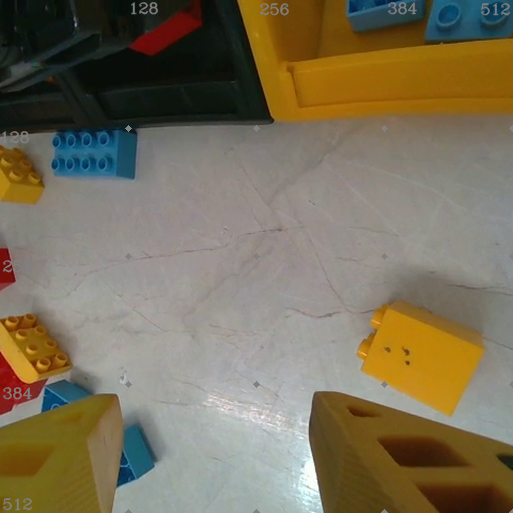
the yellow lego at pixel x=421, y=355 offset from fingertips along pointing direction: 0.070 metres.
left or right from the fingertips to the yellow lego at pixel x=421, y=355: Right.
